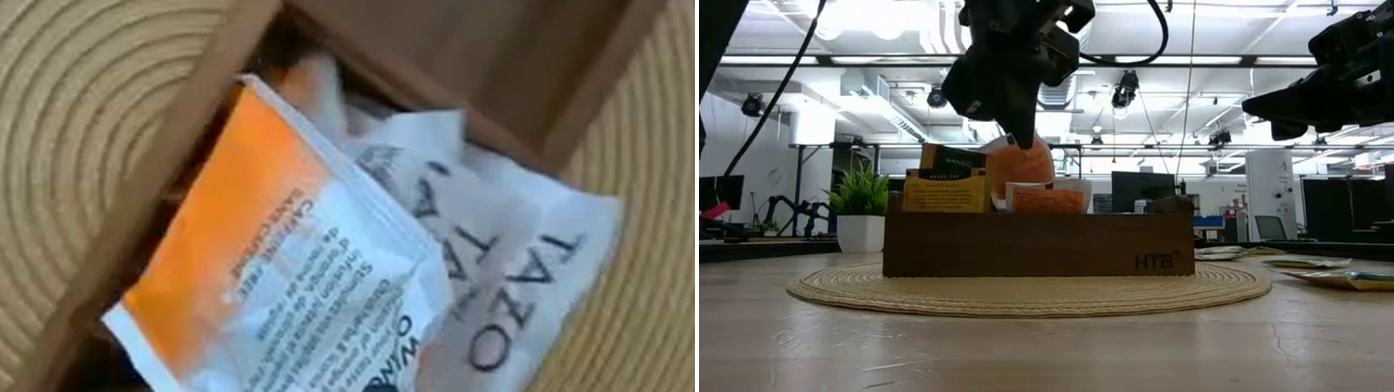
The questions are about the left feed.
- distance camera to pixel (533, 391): 236 millimeters.
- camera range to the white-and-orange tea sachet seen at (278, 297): 132 millimeters.
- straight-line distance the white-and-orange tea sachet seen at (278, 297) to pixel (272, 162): 24 millimeters.
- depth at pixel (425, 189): 168 millimeters.
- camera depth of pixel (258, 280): 135 millimeters.
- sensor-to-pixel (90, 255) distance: 198 millimeters.
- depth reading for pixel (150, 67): 199 millimeters.
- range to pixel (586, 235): 155 millimeters.
